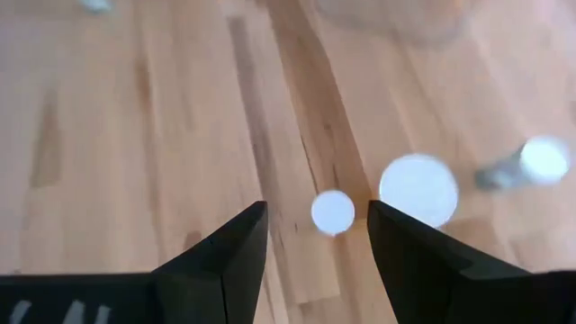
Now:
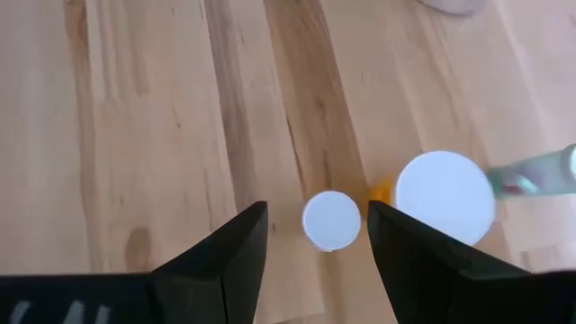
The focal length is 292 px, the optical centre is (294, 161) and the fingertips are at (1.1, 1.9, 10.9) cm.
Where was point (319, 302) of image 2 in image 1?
[335, 285]
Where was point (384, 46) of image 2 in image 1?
[378, 76]
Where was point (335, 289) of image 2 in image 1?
[347, 275]
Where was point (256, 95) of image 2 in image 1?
[277, 124]
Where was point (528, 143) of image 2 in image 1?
[506, 142]
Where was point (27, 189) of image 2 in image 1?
[111, 204]
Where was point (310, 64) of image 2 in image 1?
[318, 95]
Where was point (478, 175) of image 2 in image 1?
[445, 175]
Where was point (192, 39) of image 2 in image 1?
[225, 86]
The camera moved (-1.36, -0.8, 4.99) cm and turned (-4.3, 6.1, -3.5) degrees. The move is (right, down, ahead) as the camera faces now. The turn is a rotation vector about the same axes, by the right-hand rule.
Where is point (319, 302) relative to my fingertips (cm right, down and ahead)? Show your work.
Same point in image 1: (335, 285)
Lens distortion: small
Without the rotation = (335, 285) rotated by (4.3, -6.1, 3.5) degrees = (296, 260)
Parallax in y = 260 - 302 = -42 px
Pixels from centre = 260 - 161 = 99 px
Depth = (focal length * move down - pixels from centre * move ahead) / parallax = (292 * (-0.8) - 99 * 4.99) / (-42) = (-233.6 - 494.01) / (-42) = -727.61 / (-42) = 17.3 cm
Right of the camera = (x - centre x) * depth / focal length = (319 - 294) * 17.3 / 292 = 1.5 cm
Down from the camera = (y - centre y) * depth / focal length = (302 - 161) * 17.3 / 292 = 8.4 cm
From the fingertips = (right, down, depth) - fingertips = (1.5, 8.4, 17.3) - (1.1, 1.9, 10.9) = (0.4, 6.5, 6.4) cm
Between the fingers? no
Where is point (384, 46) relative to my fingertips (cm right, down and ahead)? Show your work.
Same point in image 1: (378, 76)
Lens distortion: small
Without the rotation = (378, 76) rotated by (4.3, -6.1, 3.5) degrees = (352, 59)
Parallax in x = 352 - 384 = -32 px
Pixels from centre = 352 - 294 = 58 px
Depth = (focal length * move right - pixels from centre * move ahead) / parallax = (292 * (-1.36) - 58 * 4.99) / (-32) = (-397.12 - 289.42) / (-32) = -686.54 / (-32) = 21.5 cm
Right of the camera = (x - centre x) * depth / focal length = (384 - 294) * 21.5 / 292 = 6.6 cm
Down from the camera = (y - centre y) * depth / focal length = (46 - 161) * 21.5 / 292 = -8.5 cm
From the fingertips = (right, down, depth) - fingertips = (6.6, -8.5, 21.5) - (1.1, 1.9, 10.9) = (5.5, -10.4, 10.6) cm
Between the fingers? no
